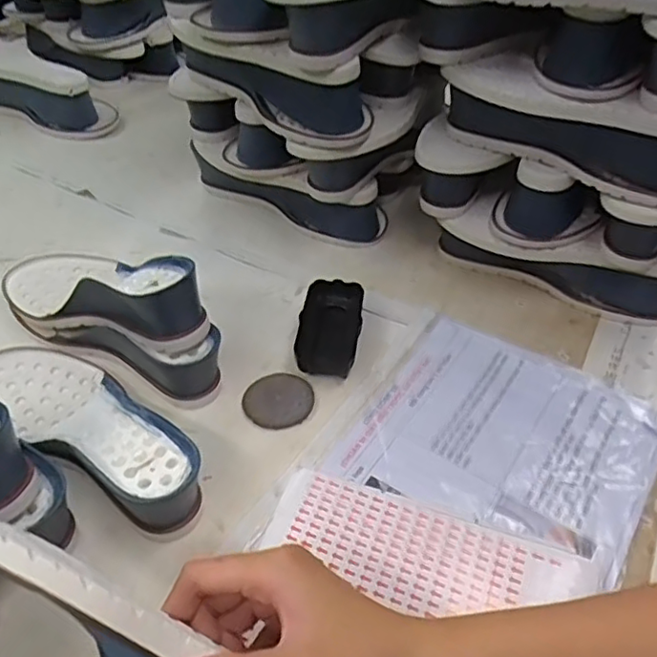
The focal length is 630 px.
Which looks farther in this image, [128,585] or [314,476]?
[314,476]

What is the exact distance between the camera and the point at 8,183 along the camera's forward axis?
0.746 metres

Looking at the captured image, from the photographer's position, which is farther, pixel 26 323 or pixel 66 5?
pixel 66 5

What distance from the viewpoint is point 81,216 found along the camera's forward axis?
702mm

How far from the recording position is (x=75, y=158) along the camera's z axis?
79.5 centimetres

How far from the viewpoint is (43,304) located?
56.7cm

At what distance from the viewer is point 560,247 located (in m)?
0.564

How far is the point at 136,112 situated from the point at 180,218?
0.256 metres

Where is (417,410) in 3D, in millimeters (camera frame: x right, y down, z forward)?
(73, 67, 513)

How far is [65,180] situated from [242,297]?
0.304 m

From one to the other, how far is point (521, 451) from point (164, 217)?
46.0 centimetres

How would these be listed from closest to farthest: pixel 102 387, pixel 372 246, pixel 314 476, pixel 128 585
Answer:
pixel 128 585
pixel 314 476
pixel 102 387
pixel 372 246

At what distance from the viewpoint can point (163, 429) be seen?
0.443 meters

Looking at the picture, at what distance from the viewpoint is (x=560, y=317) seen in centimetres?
60.5

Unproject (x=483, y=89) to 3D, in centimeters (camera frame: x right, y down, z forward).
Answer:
(12.5, -19.2, 50.5)

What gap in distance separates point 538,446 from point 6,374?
43.1 cm

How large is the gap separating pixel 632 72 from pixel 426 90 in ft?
0.706

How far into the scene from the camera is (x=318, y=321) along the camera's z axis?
569mm

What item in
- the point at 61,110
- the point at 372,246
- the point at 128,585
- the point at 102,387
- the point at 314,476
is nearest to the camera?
the point at 128,585

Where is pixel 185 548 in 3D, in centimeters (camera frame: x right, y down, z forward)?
(-9.6, 14.9, 42.4)

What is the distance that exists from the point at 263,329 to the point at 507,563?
0.290 meters

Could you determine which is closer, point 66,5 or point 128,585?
point 128,585

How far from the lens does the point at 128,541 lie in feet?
1.402
